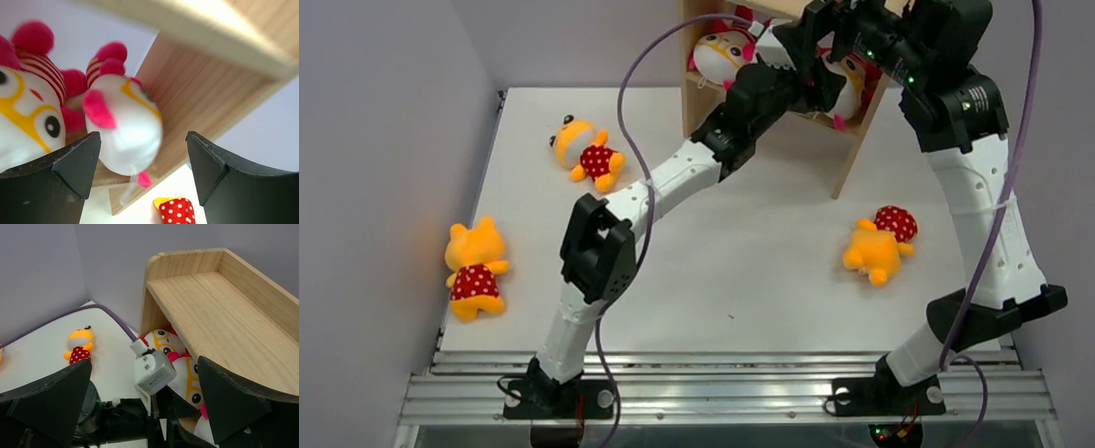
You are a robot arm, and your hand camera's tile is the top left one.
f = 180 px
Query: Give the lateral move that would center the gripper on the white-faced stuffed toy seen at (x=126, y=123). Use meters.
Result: 0.016 m left.
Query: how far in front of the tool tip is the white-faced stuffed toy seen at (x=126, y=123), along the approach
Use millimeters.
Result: Around 15 mm.
